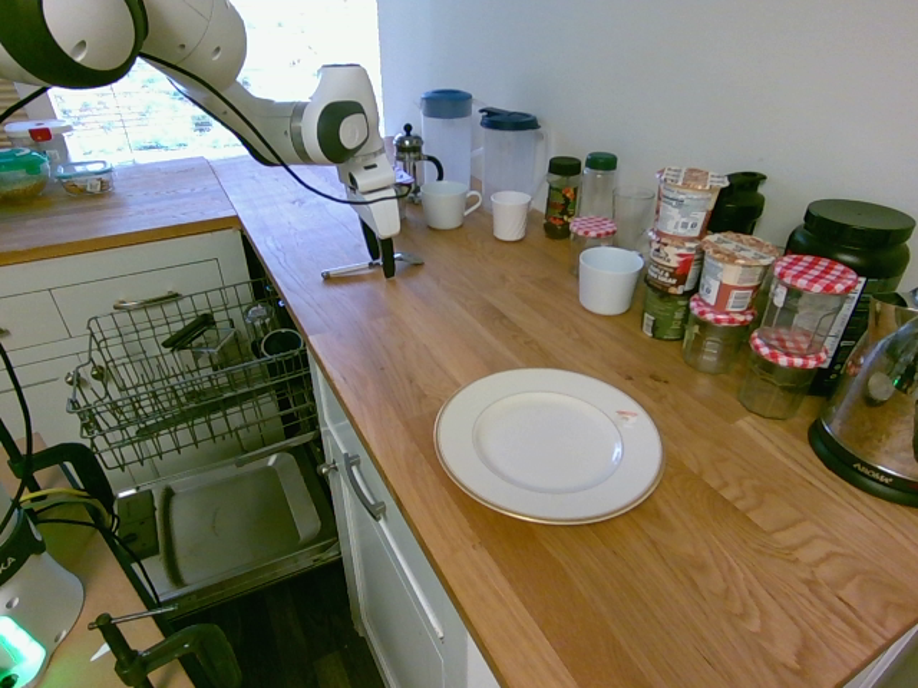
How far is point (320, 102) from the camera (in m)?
0.773
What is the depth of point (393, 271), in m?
0.993
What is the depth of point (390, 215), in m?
0.884
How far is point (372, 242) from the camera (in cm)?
104.4
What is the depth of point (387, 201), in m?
0.875
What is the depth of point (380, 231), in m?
0.889
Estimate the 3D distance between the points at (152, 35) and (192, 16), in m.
0.043
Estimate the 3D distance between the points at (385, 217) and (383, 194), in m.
0.036
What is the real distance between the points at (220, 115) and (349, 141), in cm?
17.3
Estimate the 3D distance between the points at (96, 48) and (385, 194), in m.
0.476
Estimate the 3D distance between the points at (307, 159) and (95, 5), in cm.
39.2
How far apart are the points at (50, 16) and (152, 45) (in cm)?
15.3
